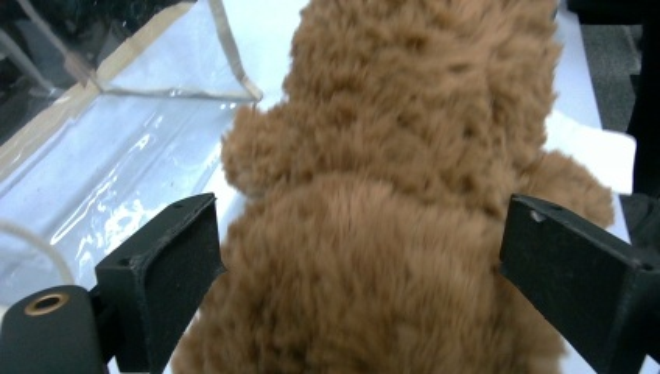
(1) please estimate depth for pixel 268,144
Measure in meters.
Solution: I'd say 0.143m.
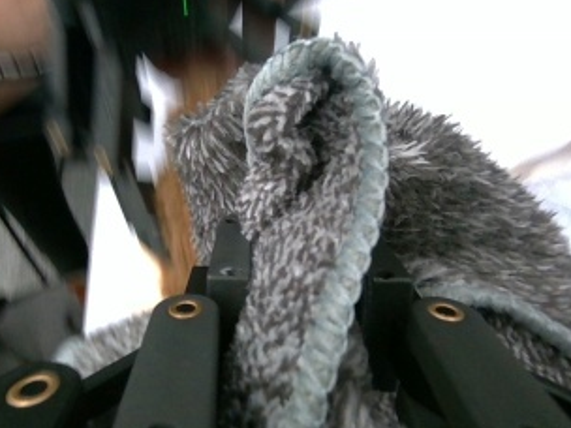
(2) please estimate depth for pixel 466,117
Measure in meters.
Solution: I'd say 0.318m.
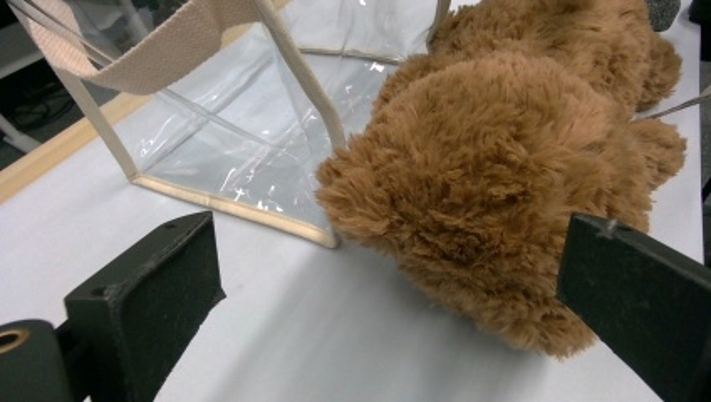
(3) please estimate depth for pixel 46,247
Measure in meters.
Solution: I'd say 0.284m.
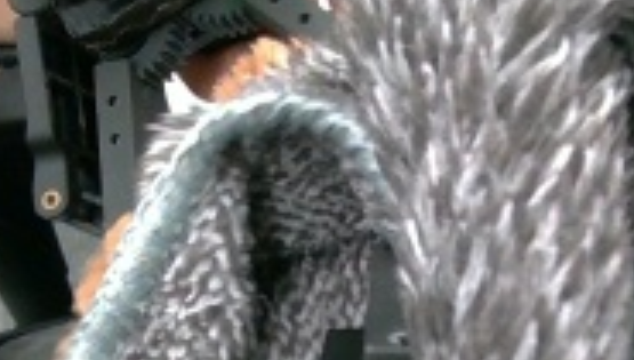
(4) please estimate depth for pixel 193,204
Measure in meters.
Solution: I'd say 0.098m.
